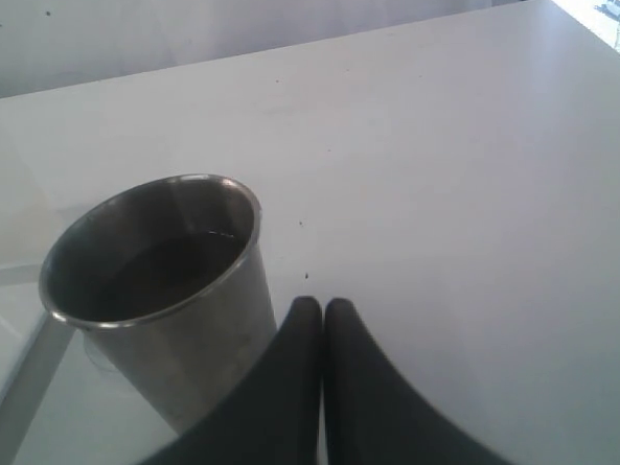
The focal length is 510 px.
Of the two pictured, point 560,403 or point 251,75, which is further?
point 251,75

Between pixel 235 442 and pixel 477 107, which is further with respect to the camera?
pixel 477 107

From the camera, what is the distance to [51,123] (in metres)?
0.66

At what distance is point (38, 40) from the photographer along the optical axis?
75.1 cm

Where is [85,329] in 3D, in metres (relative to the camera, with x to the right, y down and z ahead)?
(-0.078, 0.034, 0.183)

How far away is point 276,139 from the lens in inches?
20.87

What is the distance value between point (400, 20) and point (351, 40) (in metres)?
0.10

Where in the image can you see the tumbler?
(165,292)

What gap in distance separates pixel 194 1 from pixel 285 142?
1.119 feet

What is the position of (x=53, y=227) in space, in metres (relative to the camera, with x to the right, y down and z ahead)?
(-0.232, -0.005, 0.473)

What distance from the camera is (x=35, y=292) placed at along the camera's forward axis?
15.68 inches

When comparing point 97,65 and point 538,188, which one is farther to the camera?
point 97,65

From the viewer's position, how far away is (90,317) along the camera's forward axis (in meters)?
0.23

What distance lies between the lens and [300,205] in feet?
1.44

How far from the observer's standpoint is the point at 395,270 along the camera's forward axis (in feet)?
1.19

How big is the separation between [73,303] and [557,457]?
0.23 meters

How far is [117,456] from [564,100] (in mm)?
474

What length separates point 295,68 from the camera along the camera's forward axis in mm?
664
